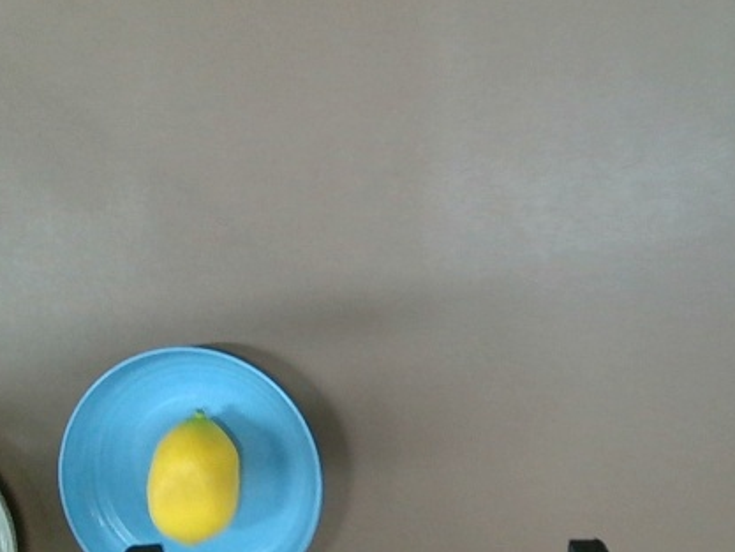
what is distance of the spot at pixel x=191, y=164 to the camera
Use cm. ~52.7 centimeters.
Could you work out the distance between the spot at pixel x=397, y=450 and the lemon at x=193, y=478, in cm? ~14.8 centimeters.
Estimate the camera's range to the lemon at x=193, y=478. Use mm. ~466 millimeters.
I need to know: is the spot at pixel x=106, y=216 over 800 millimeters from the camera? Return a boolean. False
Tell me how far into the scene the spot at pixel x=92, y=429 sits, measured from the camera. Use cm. ~52.7 centimeters.
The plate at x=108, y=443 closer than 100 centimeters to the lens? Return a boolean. True
